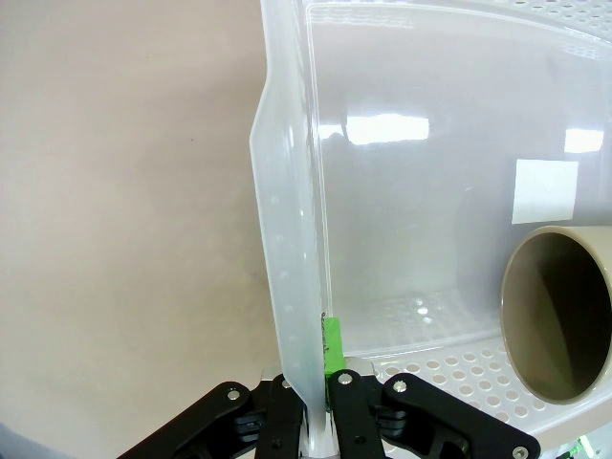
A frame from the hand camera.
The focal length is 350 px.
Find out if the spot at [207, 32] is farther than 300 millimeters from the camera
Nope
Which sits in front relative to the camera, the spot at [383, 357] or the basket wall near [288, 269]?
That would be the basket wall near [288, 269].
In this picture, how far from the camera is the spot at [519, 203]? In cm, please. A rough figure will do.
The spot at [519, 203] sits about 16 centimeters away.
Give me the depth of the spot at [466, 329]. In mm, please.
Roughly 186 millimeters from the viewpoint.
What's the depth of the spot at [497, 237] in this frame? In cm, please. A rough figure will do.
It's roughly 17 centimeters from the lens.
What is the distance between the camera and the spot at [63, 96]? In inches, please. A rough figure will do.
I'd say 6 inches.
